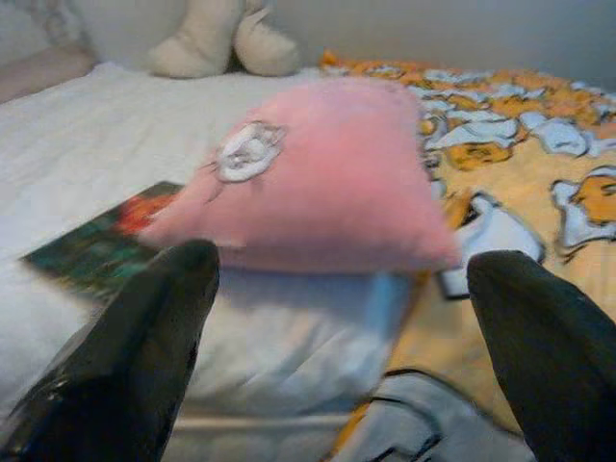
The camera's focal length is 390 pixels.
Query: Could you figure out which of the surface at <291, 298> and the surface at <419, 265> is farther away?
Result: The surface at <291, 298>
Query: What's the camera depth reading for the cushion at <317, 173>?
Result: 12.8 inches
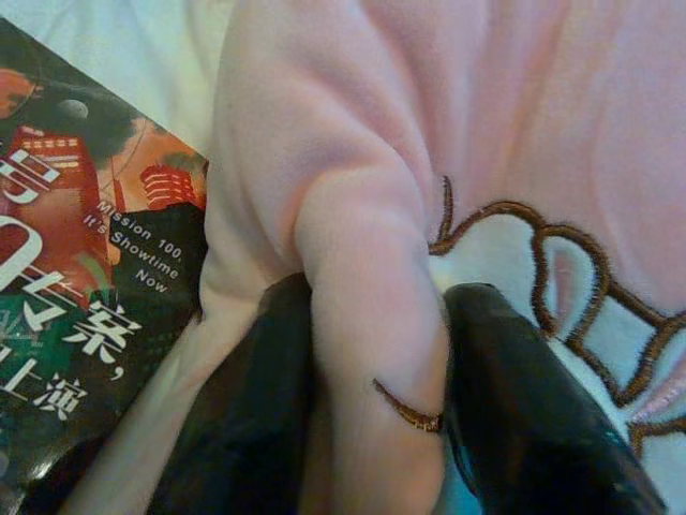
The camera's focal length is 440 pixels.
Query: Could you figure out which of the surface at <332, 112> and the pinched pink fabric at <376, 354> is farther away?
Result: The surface at <332, 112>
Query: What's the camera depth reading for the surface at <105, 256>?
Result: 4.4 inches
